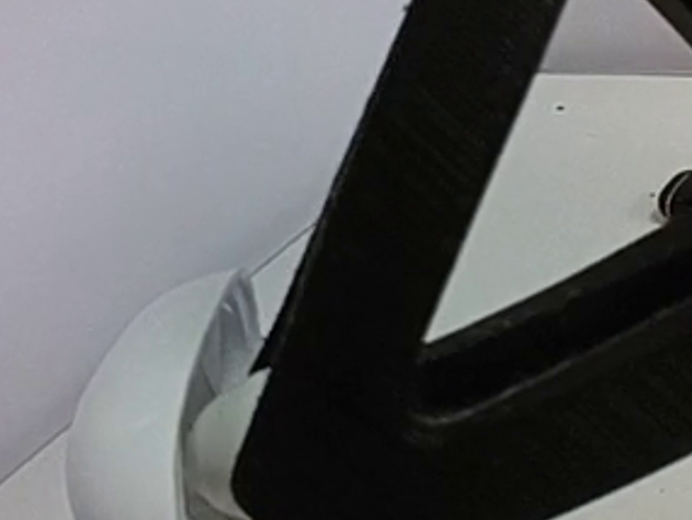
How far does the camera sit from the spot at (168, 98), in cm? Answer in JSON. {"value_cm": 67.8}
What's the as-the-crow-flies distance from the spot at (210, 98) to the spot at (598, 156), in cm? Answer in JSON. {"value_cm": 34.8}
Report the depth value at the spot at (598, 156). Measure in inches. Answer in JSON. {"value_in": 28.0}
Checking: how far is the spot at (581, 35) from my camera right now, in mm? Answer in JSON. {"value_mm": 880}
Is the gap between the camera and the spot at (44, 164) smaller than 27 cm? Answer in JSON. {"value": false}
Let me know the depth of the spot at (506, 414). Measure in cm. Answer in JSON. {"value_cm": 5.8}
